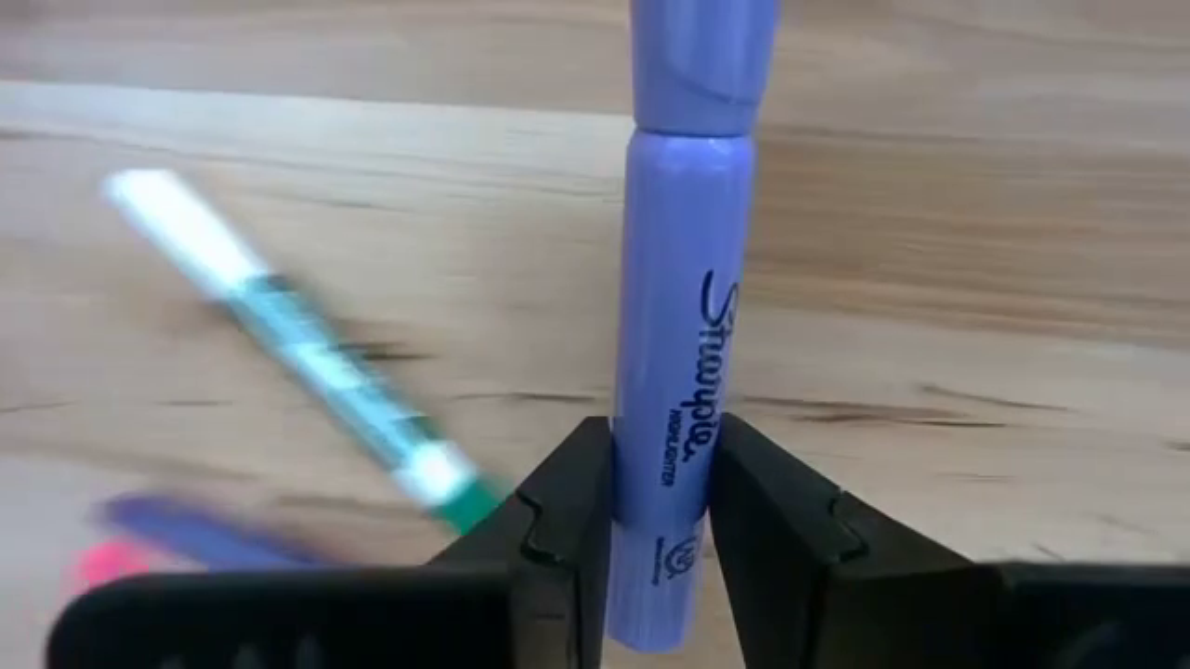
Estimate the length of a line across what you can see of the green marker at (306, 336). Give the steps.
Physical size ≈ 1.2 cm
Edges: (283, 361), (324, 318)
Size in pixels = √((324 − 283)² + (361 − 318)²) = 59 px
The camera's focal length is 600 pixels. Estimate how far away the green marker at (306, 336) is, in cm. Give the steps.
Depth = focal length × physical size ÷ size in pixels = 600 × 1.2 ÷ 59 = 12.2 cm
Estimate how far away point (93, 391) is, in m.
0.154
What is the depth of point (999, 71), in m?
0.093
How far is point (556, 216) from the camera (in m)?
0.115
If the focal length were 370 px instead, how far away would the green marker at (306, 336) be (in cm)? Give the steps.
Depth = focal length × physical size ÷ size in pixels = 370 × 1.2 ÷ 59 = 7.5 cm
